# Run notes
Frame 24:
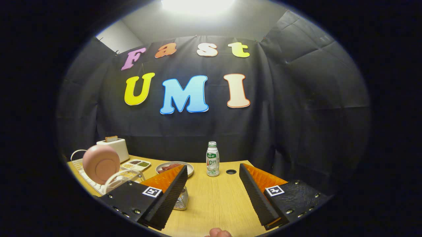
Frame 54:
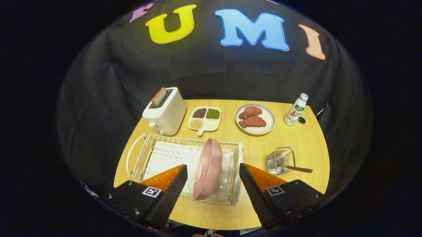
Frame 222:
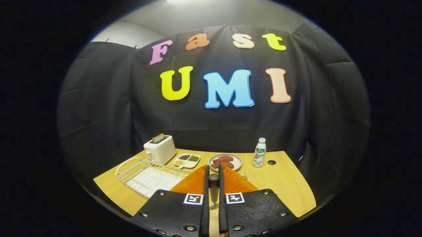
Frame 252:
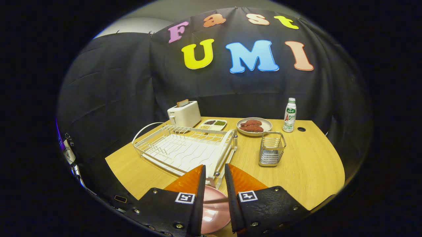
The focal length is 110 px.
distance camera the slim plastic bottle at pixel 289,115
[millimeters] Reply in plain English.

Somewhere near 444 mm.

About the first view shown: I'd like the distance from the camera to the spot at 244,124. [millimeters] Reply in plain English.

About 708 mm from the camera.

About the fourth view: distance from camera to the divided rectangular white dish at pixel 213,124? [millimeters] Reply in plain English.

I'd say 684 mm.

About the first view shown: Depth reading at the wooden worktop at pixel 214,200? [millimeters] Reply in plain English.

It's about 268 mm away.

